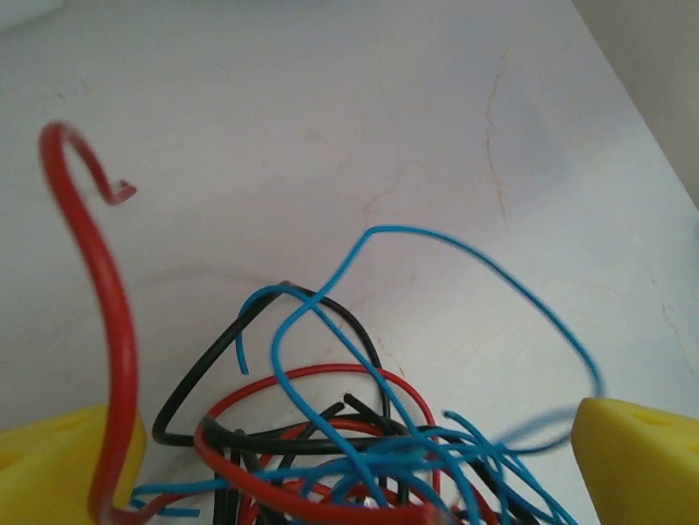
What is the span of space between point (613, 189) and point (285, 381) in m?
0.334

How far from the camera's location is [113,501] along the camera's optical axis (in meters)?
0.084

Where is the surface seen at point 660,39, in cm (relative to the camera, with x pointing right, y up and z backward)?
(34.1, 24.3, -46.7)

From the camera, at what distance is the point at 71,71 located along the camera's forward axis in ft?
0.495

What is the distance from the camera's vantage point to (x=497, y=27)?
340mm

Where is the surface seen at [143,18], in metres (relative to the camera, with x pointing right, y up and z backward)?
(-0.084, 0.099, -0.173)

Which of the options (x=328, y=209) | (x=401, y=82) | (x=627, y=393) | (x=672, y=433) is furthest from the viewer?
(x=627, y=393)

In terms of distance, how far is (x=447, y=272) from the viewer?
21.9 centimetres

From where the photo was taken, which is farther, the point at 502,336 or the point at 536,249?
the point at 536,249

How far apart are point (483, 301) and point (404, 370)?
0.067 meters

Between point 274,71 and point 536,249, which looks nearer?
point 274,71

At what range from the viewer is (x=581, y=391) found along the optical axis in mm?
246

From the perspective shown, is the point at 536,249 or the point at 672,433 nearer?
the point at 672,433

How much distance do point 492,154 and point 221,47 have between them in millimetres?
174

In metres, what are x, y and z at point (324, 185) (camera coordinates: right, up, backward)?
(-0.011, 0.035, -0.195)

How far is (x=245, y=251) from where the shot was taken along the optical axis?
164mm

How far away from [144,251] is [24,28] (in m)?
0.087

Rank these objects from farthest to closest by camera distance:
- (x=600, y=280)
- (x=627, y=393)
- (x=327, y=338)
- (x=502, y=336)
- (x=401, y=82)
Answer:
1. (x=600, y=280)
2. (x=627, y=393)
3. (x=401, y=82)
4. (x=502, y=336)
5. (x=327, y=338)

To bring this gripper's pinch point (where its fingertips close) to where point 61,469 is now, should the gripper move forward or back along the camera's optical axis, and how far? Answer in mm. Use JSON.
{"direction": "back", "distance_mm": 23}

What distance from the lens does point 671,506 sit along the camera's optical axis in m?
0.067

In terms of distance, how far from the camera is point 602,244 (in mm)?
316

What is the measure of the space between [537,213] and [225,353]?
0.224 meters

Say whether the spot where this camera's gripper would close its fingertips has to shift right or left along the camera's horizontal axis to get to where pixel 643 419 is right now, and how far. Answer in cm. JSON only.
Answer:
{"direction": "right", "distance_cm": 5.3}

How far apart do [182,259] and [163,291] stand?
1.3cm

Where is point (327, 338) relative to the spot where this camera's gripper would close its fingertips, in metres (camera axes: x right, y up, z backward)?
(-0.011, 0.005, -0.077)

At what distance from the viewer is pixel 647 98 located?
49.6 cm

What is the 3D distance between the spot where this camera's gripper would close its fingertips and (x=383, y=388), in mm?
84
